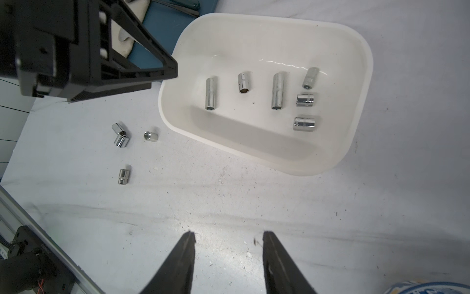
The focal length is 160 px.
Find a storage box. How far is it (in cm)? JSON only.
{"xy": [241, 137], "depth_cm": 26.1}
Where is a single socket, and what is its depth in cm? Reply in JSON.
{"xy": [150, 136], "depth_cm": 29.7}
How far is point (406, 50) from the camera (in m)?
0.217
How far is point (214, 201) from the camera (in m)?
0.260
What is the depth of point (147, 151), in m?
0.310
